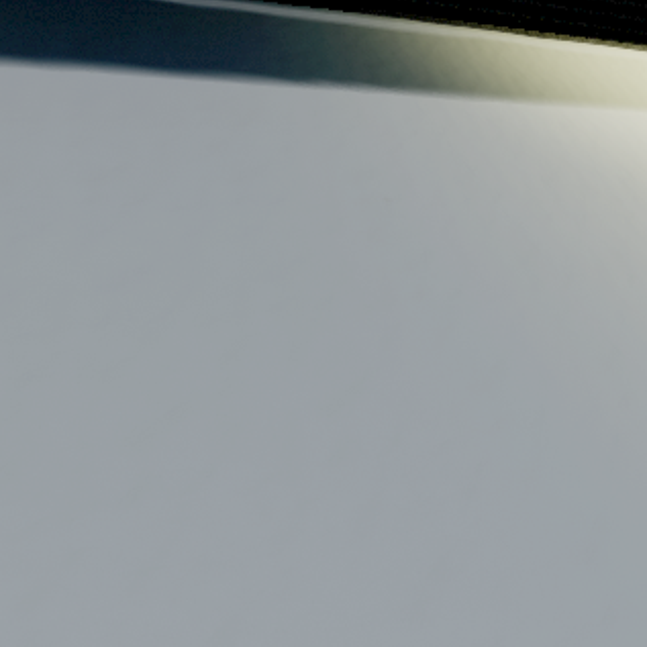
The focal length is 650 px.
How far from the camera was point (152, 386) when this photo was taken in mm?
2143

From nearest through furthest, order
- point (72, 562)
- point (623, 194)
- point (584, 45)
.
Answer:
point (72, 562) < point (623, 194) < point (584, 45)

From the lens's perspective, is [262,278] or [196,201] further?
[196,201]

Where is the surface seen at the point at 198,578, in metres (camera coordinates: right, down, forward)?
(-0.33, 0.65, 1.80)

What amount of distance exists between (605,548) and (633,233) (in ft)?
6.80

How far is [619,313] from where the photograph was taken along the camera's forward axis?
313 centimetres

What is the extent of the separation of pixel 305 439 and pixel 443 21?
4913 millimetres

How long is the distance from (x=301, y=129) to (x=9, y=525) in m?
2.44

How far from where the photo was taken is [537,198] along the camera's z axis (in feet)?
12.0

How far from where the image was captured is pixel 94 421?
78.2 inches

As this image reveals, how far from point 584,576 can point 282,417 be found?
103cm

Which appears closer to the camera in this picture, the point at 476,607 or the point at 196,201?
the point at 476,607

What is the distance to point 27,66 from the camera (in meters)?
3.14

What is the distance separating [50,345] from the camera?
211 cm

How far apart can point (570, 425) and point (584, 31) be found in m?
5.52

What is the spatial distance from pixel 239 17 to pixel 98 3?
0.94 m

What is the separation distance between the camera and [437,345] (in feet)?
8.65

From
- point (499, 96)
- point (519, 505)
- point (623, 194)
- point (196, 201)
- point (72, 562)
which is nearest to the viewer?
point (72, 562)

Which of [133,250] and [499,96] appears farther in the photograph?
[499,96]

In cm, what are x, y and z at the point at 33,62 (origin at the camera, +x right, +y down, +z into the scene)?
(-150, -136, 319)

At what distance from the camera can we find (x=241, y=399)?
7.20ft

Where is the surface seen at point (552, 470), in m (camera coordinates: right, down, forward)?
(0.79, 0.49, 2.37)

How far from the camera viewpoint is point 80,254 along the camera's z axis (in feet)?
7.89
